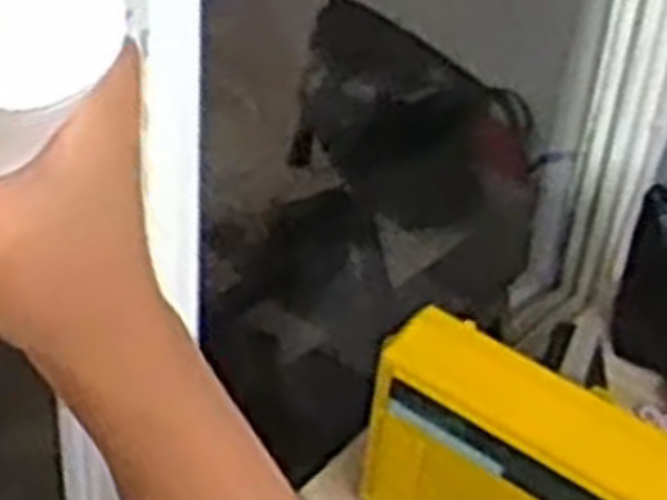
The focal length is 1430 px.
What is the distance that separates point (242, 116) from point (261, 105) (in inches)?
1.15

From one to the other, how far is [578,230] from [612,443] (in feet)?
2.502

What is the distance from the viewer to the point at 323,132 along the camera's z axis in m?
1.695

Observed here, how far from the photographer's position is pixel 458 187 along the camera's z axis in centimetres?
183.0

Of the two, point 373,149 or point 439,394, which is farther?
point 373,149

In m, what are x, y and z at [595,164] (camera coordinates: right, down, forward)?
(0.295, -0.098, 1.666)

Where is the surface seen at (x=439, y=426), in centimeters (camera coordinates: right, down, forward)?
(7.3, 12.3, 102.1)

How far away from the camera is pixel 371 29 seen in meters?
1.767

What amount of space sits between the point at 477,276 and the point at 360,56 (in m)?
0.348

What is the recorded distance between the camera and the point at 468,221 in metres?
1.867

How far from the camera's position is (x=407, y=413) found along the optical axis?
1.034 m

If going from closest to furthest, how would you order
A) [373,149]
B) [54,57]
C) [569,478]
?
[54,57] → [569,478] → [373,149]

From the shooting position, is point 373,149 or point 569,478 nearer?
point 569,478

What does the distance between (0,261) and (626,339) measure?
1.284 m

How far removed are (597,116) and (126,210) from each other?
1324 mm

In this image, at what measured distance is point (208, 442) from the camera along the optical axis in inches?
14.99

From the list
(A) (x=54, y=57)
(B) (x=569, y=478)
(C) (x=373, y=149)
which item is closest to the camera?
(A) (x=54, y=57)

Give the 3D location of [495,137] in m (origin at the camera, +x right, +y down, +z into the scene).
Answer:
(0.195, -0.137, 1.768)

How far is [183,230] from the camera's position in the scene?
3.250ft

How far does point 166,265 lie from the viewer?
0.971 meters

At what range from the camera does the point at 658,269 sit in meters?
1.469

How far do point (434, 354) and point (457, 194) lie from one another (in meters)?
0.826
